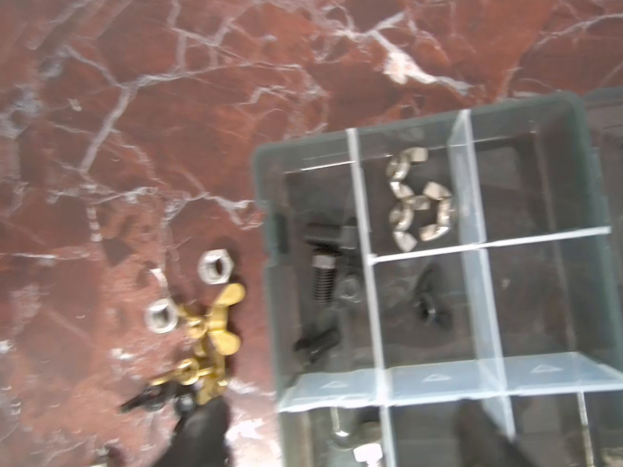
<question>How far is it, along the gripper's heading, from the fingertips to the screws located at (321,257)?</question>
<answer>0.135 m forward.</answer>
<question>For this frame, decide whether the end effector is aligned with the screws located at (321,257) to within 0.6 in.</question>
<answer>no</answer>
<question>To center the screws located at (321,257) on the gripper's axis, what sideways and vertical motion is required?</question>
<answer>0.009 m left and 0.037 m down.</answer>
